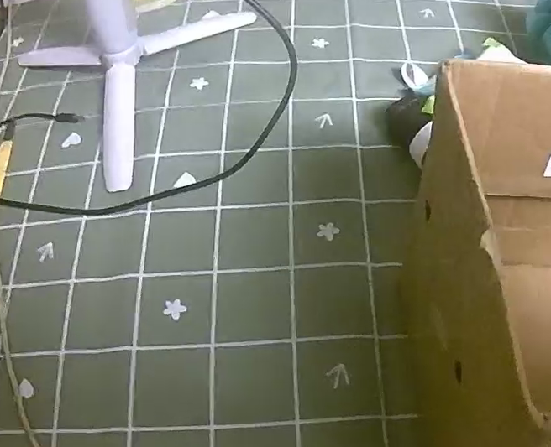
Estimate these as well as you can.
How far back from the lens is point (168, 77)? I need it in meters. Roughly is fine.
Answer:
0.50
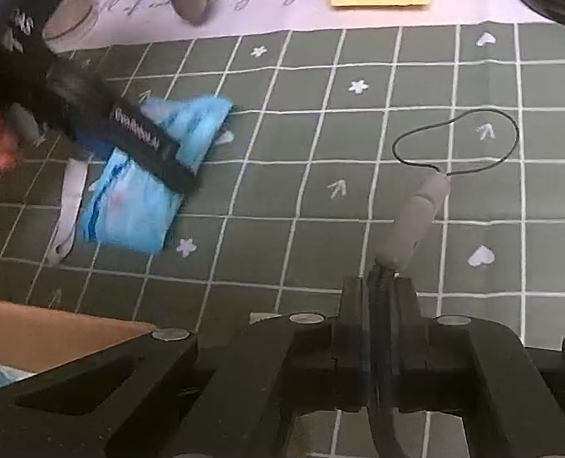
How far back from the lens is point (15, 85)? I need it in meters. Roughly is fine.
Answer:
0.29
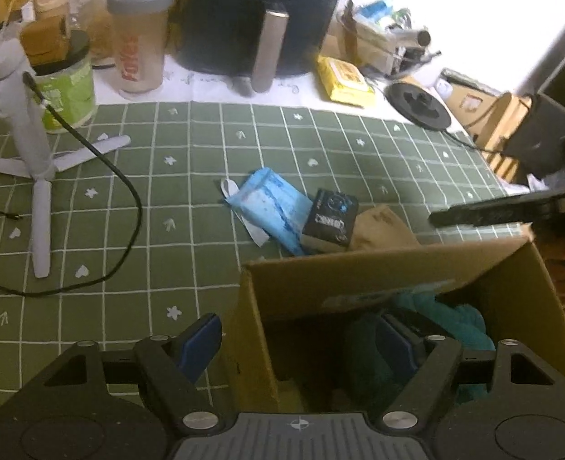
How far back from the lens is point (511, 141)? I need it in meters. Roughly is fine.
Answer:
0.64
